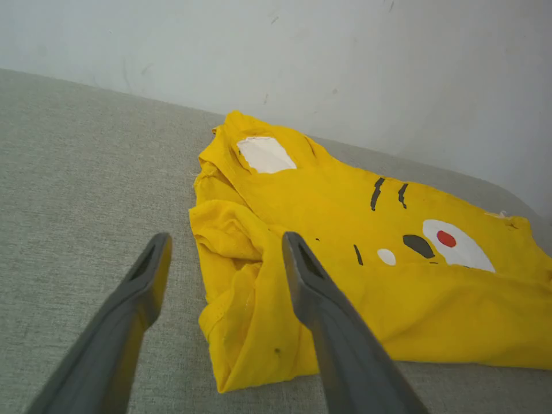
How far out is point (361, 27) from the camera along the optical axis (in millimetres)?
492

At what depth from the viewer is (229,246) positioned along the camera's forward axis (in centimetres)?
19.5

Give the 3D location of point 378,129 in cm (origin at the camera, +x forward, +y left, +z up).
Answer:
(64.5, -21.8, 16.8)

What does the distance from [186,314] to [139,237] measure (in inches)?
2.59

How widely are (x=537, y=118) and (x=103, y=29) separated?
0.912 meters

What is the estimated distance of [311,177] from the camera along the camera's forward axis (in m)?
0.325

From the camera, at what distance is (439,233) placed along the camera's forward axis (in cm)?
33.3

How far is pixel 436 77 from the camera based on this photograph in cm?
58.0

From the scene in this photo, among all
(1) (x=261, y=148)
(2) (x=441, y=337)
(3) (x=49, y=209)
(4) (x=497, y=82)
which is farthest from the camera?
(4) (x=497, y=82)

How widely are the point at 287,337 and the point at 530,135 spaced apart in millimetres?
846

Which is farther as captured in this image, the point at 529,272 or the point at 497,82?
the point at 497,82

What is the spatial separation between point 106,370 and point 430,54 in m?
0.663

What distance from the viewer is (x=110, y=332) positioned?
0.061 m

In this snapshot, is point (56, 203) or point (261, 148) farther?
point (261, 148)

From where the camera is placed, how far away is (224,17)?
0.445 metres

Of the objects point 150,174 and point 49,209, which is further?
point 150,174

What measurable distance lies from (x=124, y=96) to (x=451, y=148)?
0.705 m

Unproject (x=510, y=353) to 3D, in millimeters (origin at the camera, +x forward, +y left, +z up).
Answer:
(237, -179, -113)

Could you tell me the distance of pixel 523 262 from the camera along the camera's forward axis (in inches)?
14.18

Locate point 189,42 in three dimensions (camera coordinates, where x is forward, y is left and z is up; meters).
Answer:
(0.461, 0.147, 0.281)

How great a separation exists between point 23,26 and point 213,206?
50.8 centimetres

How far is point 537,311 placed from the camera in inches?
11.01

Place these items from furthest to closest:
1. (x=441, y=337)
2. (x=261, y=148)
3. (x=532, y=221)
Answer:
(x=532, y=221) → (x=261, y=148) → (x=441, y=337)
